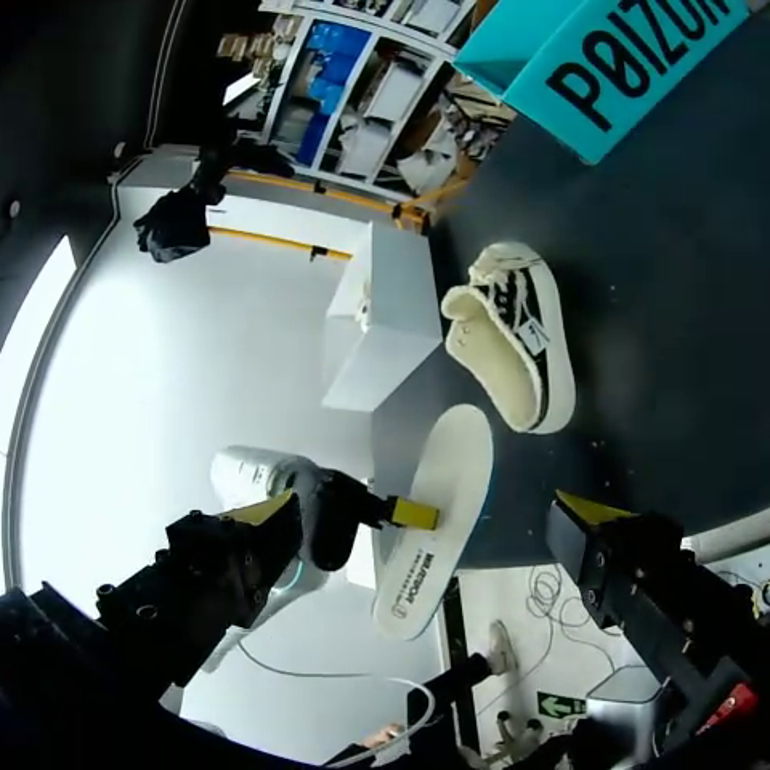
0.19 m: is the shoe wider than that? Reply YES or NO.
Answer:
NO.
